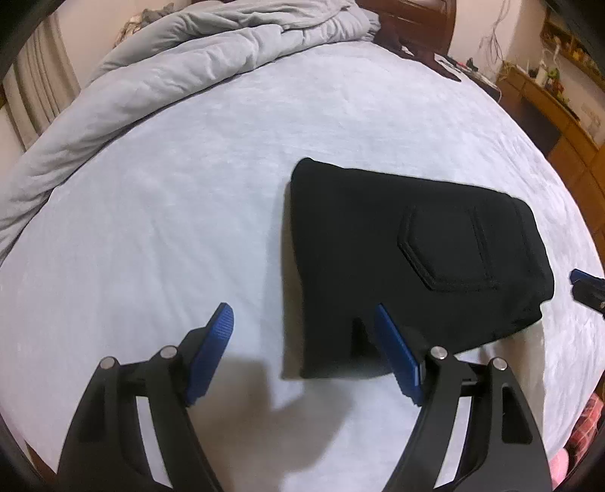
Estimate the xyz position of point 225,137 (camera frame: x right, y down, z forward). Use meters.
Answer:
(-0.127, -0.181, 0.335)

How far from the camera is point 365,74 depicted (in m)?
0.536

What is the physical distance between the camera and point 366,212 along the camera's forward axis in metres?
0.218

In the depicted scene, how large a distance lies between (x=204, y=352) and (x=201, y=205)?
8.69 inches

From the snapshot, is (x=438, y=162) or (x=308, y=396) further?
(x=438, y=162)

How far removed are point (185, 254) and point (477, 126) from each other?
73.3 cm

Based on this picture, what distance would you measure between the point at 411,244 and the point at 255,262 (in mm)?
152

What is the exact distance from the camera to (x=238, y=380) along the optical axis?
17.0 cm

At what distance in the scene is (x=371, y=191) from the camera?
23.1 cm

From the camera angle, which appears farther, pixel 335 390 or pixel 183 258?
pixel 183 258

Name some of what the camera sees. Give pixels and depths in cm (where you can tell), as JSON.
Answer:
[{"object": "rumpled grey duvet", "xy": [170, 64]}, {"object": "black pants", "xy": [397, 260]}, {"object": "pale bed sheet", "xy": [170, 226], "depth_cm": 24.3}]

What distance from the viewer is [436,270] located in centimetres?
18.3

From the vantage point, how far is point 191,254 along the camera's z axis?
0.747ft

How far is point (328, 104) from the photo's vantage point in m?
0.415

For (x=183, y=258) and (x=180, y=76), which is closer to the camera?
(x=183, y=258)

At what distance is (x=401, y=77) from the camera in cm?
55.4

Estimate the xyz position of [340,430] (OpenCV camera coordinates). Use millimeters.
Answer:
(31, 155, 151)

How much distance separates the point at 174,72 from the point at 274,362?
1.772ft
